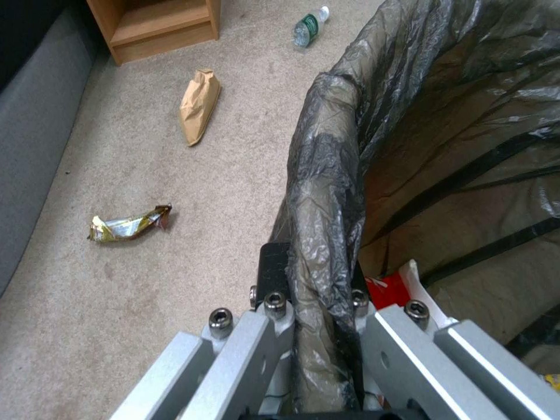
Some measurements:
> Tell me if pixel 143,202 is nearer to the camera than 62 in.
Yes
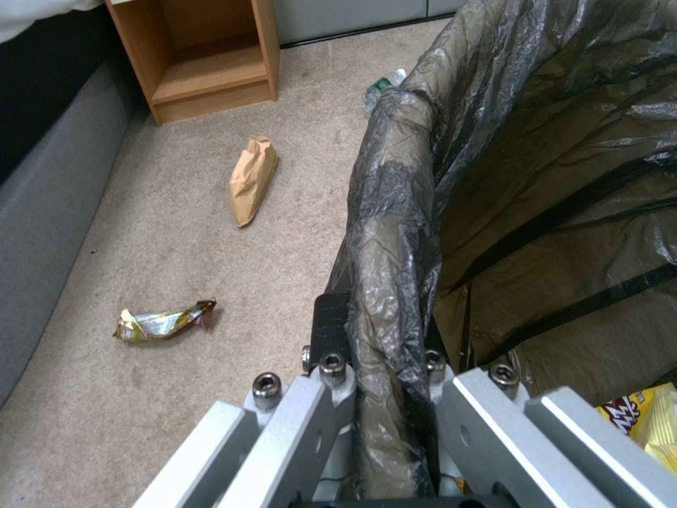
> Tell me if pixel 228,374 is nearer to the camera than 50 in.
Yes
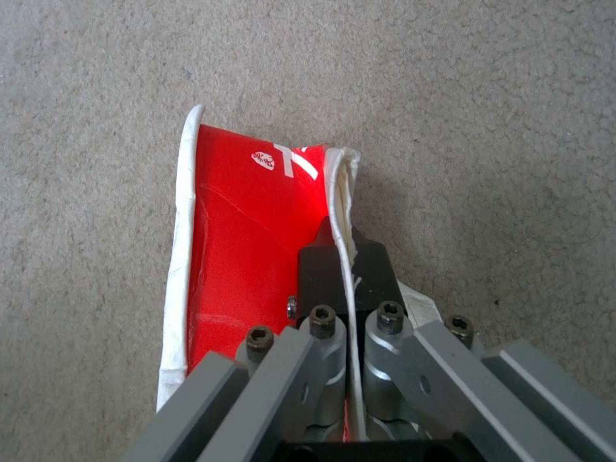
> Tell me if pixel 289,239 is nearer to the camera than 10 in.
Yes
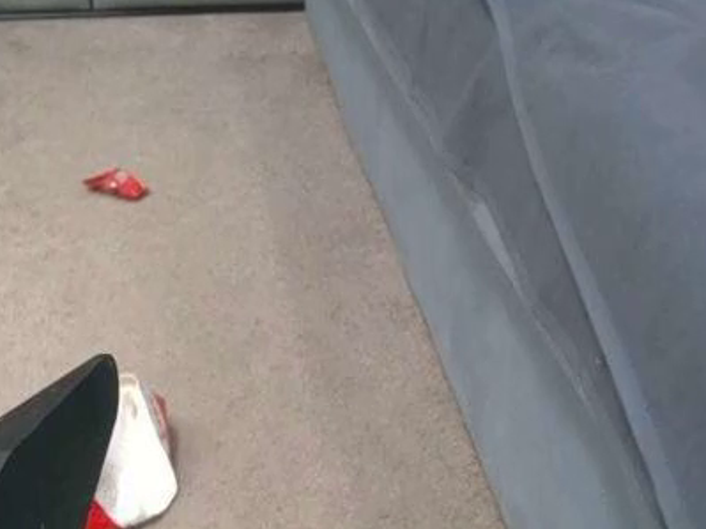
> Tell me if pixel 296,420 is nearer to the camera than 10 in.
No
